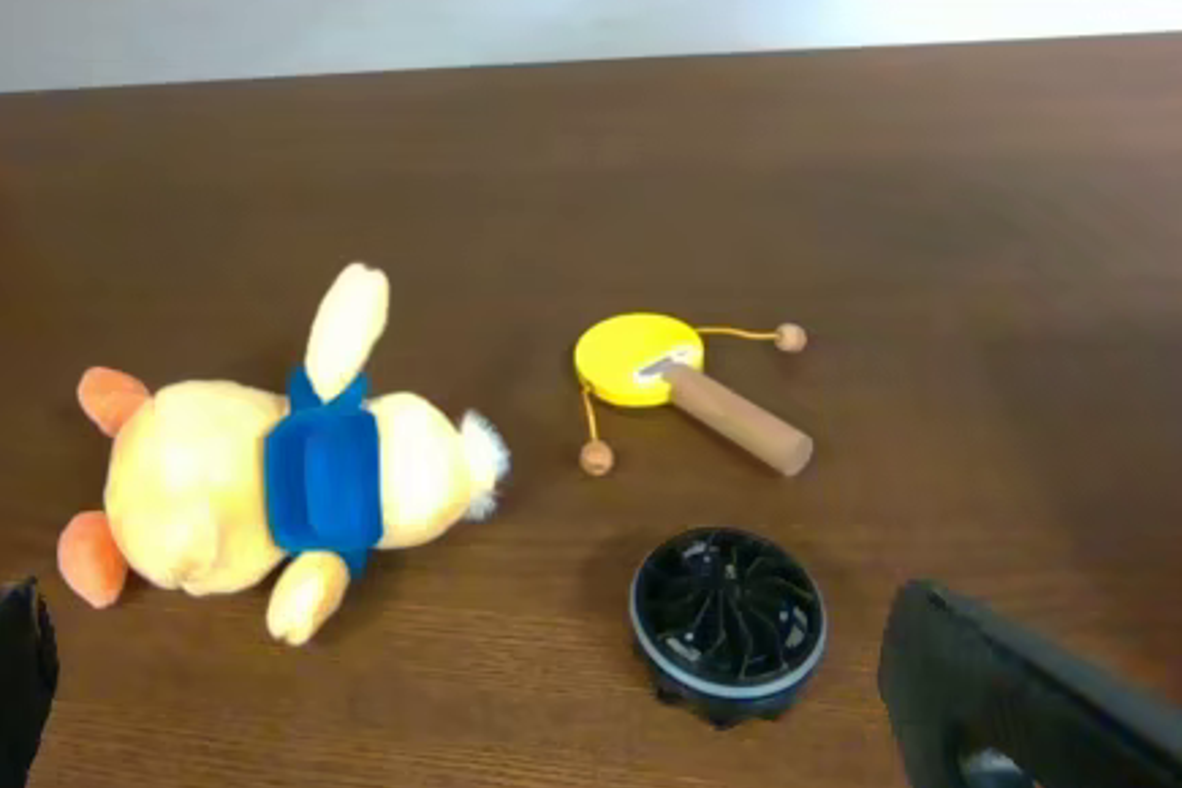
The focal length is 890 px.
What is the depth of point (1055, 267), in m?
0.373
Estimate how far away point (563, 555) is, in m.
0.288
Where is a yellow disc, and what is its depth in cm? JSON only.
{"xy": [637, 341], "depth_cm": 34.8}
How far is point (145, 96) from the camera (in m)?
0.660
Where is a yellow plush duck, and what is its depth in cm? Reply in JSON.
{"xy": [316, 476], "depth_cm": 26.2}
